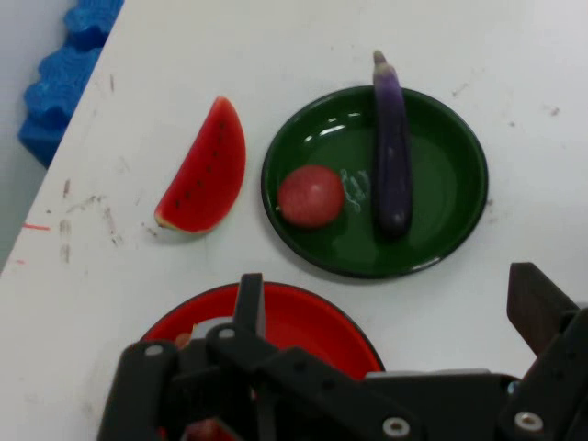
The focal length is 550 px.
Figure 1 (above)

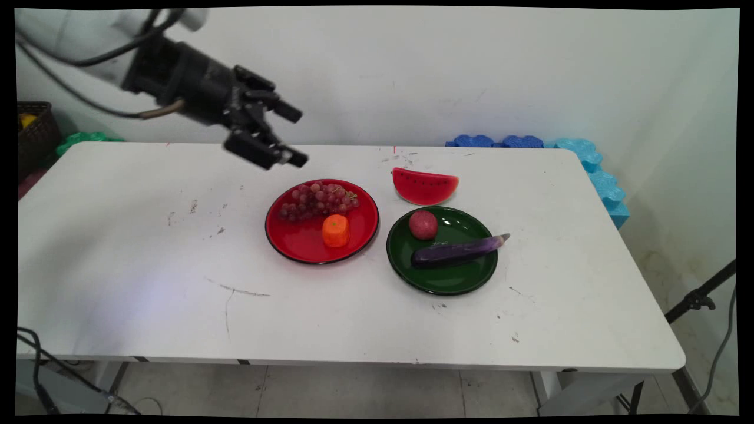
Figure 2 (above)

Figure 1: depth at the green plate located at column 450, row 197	22 inches.
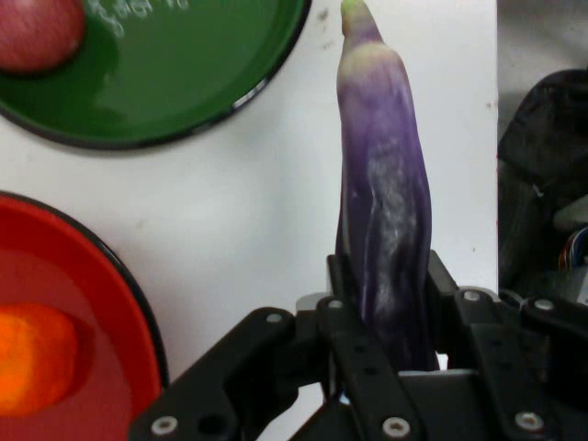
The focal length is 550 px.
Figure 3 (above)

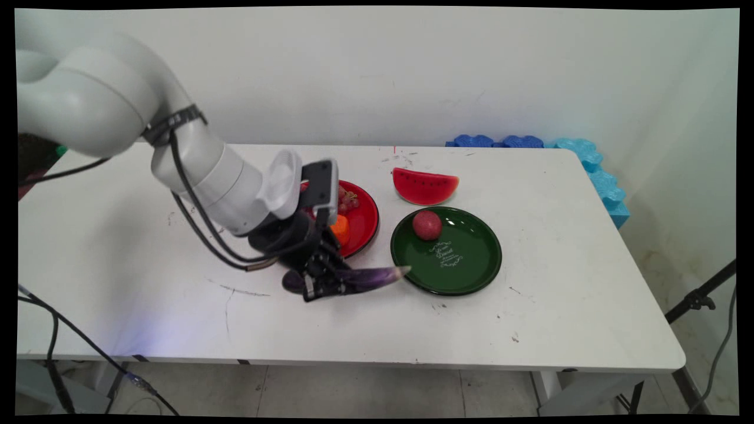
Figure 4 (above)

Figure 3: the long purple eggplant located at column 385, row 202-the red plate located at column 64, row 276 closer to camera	The long purple eggplant.
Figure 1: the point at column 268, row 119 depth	25 inches.
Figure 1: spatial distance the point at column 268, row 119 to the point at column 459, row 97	8 inches.
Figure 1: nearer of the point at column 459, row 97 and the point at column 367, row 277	The point at column 367, row 277.
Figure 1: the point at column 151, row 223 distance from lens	23 inches.
